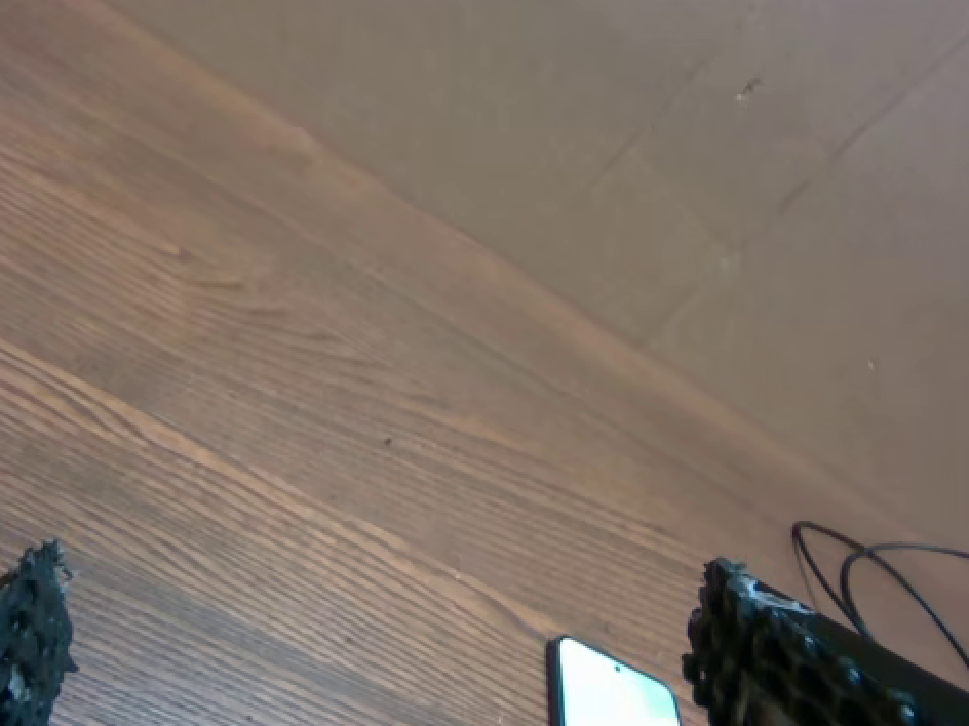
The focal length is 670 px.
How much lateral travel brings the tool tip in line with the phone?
106 mm right, roughly.
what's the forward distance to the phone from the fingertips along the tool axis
143 mm more.
